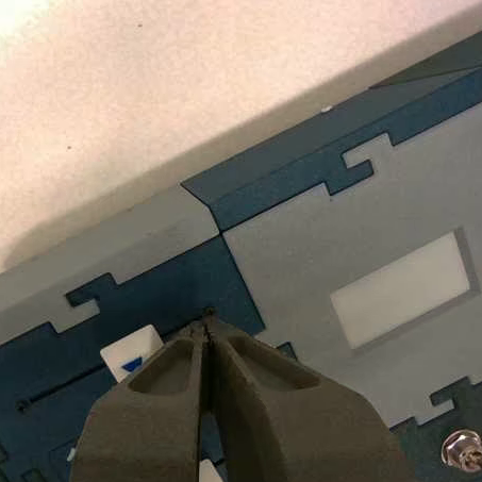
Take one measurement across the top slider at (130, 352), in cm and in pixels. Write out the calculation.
True size ≈ 1.9 cm
Edges: (107, 367), (158, 335)
Size in the image = √((158 − 107)² + (367 − 335)²) = 60 px
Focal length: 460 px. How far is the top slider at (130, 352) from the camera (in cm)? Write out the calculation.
Distance = focal length × true size / size in the image = 460 × 1.9 / 60 = 14.6 cm
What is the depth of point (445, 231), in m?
0.156
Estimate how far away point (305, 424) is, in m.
0.075
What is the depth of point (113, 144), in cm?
21.8
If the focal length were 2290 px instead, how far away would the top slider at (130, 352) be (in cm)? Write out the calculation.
Distance = focal length × true size / size in the image = 2290 × 1.9 / 60 = 72.5 cm
